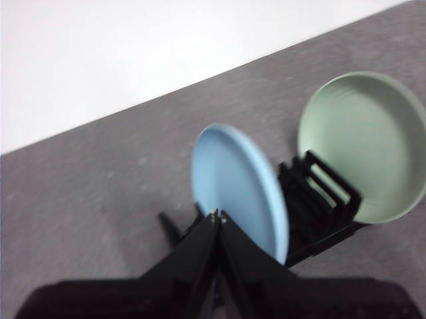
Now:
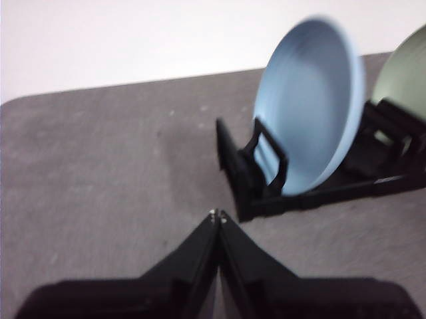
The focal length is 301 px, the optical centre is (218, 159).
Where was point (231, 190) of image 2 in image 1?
hidden
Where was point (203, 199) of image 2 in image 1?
hidden
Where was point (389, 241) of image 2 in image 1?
hidden
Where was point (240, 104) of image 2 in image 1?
[178, 148]
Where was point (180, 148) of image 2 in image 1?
[128, 227]
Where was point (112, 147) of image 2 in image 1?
[59, 241]
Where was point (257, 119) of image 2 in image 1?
[197, 207]
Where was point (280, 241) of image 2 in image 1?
out of view
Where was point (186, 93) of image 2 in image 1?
[120, 140]
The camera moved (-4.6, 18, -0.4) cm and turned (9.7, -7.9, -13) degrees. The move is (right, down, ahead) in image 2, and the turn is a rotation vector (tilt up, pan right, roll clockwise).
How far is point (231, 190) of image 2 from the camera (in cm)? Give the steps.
In image 1: hidden, so can't triangulate
Depth: about 38.5 cm
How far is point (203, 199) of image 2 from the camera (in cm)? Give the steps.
In image 1: hidden, so can't triangulate
Depth: about 37.9 cm
